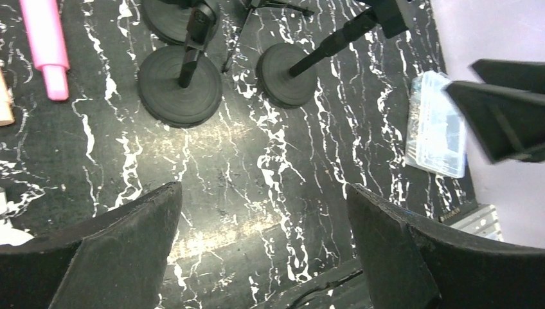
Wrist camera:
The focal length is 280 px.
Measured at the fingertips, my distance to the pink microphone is 32.5 cm.
